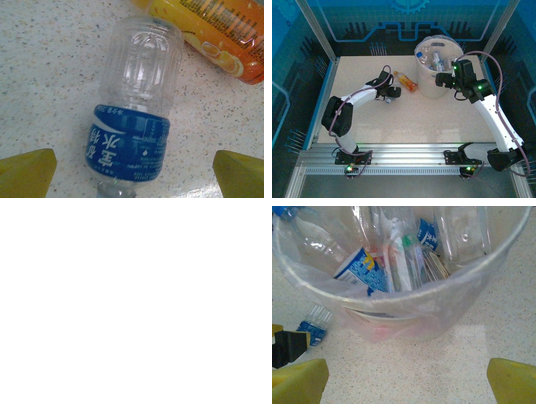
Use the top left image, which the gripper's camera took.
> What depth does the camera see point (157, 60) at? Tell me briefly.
Estimated at 11.6 centimeters.
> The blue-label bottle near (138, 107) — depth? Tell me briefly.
Approximately 11.0 centimeters.
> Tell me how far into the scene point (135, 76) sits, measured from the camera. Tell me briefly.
Somewhere near 11.4 centimeters.
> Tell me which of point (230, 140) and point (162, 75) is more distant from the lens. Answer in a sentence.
Point (230, 140) sits farther back.
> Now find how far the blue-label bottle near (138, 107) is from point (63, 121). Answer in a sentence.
The distance is about 9.2 centimeters.
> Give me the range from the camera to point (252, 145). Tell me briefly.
Roughly 18.2 centimeters from the viewpoint.
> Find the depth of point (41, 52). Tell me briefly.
16.6 centimeters or so.
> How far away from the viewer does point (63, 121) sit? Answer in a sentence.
It's 16.2 centimeters away.
